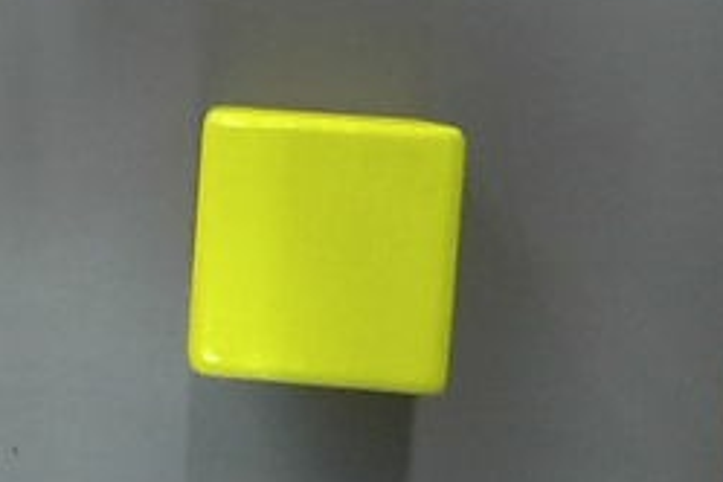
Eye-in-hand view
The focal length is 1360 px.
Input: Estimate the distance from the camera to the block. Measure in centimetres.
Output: 25.4 centimeters
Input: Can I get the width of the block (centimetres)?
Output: 4.8 centimeters
